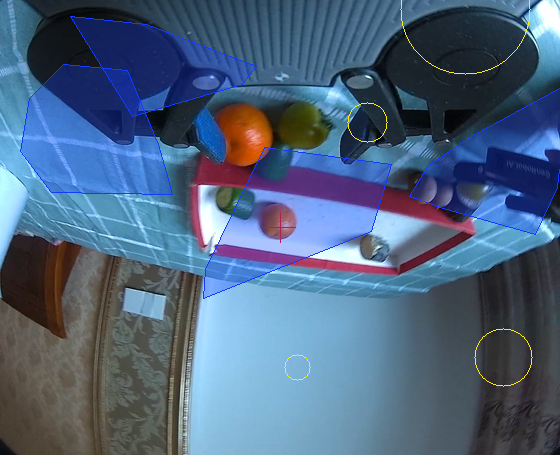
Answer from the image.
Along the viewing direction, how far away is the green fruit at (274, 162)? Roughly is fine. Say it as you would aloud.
Nineteen centimetres
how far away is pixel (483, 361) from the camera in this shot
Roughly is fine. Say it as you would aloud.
Eighty centimetres
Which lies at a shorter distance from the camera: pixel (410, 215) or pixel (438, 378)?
Pixel (410, 215)
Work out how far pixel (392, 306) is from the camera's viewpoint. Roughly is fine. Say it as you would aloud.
Ninety-two centimetres
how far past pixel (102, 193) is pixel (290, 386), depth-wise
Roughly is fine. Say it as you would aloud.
Forty-nine centimetres
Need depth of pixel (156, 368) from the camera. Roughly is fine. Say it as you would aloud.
Seventy-one centimetres
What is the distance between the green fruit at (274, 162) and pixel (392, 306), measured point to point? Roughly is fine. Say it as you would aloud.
Ninety-three centimetres
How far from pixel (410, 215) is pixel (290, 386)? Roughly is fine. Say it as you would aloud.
Eighty-one centimetres
